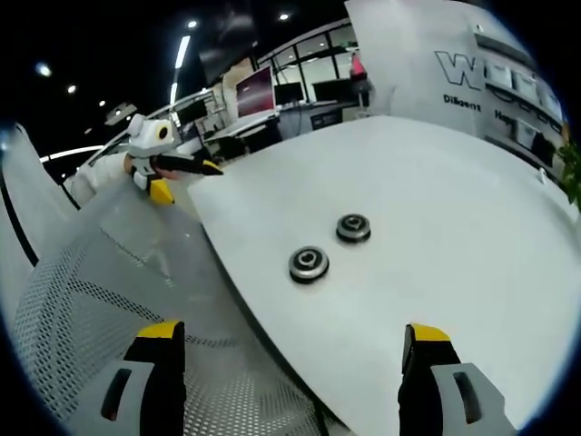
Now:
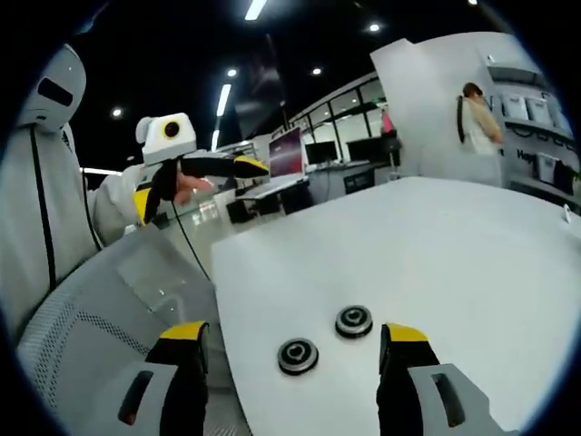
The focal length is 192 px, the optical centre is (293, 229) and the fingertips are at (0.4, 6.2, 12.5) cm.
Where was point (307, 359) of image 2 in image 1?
[319, 264]
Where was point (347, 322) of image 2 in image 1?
[347, 227]
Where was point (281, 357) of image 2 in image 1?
[293, 265]
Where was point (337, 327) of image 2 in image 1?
[338, 233]
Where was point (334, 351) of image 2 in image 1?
[339, 256]
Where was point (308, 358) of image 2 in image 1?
[320, 263]
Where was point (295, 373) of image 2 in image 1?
[308, 281]
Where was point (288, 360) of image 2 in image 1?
[300, 267]
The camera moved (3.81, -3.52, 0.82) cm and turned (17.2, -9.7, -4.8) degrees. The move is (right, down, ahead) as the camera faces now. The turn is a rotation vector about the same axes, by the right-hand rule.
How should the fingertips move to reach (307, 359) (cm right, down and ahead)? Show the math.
In image 1: (319, 264)
Lens distortion: significant, but it mostly cancels in the depth
With the camera's turn undone = (319, 264) rotated by (-17.2, 9.7, 4.8) degrees = (352, 336)
Shift in x = 352 - 307 = 45 px
Pixels from centre = 352 - 293 = 59 px
Depth = (focal length * move right - pixels from centre * move ahead) / shift = (192 * 3.81 - 59 * 0.82) / 45 = (731.52 - 48.38) / 45 = 683.14 / 45 = 15.2 cm
Right of the camera: about 1.4 cm
Down from the camera: about 12.4 cm
From the fingertips = (right, down, depth) - fingertips = (1.4, 12.4, 15.2) - (0.4, 6.2, 12.5) = (1.0, 6.2, 2.7) cm
Between the fingers? no
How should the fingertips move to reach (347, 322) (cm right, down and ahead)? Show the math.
In image 1: (347, 227)
Lens distortion: too large to triangulate
Depth: about 19.1 cm
Right of the camera: about 6.1 cm
Down from the camera: about 10.3 cm
From the fingertips = (right, down, depth) - fingertips = (6.1, 10.3, 19.1) - (0.4, 6.2, 12.5) = (5.7, 4.1, 6.6) cm
Between the fingers? no
